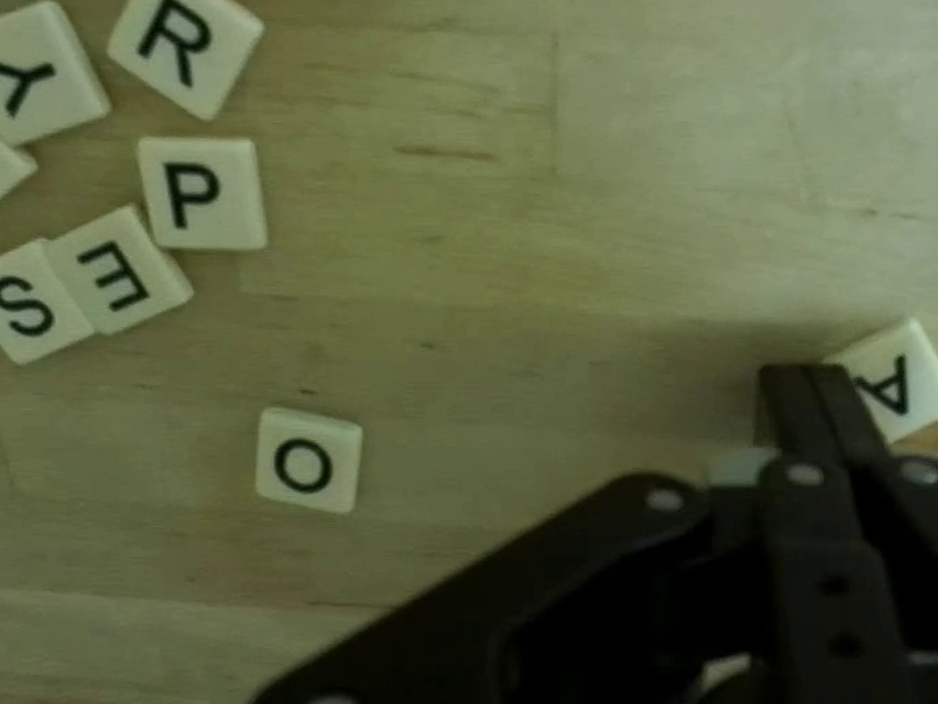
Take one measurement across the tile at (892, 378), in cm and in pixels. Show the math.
Actual size ≈ 1.9 cm
Endpoints: (868, 335), (920, 429)
Size in pixels = √((920 − 868)² + (429 − 335)²) = 107 px
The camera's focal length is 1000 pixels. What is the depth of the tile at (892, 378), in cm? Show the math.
Depth = focal length × actual size / size in pixels = 1000 × 1.9 / 107 = 17.8 cm
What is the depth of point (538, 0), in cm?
15.2
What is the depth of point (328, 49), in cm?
15.8
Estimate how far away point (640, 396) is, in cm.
17.9
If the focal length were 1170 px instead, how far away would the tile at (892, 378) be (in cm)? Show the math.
Depth = focal length × actual size / size in pixels = 1170 × 1.9 / 107 = 20.8 cm
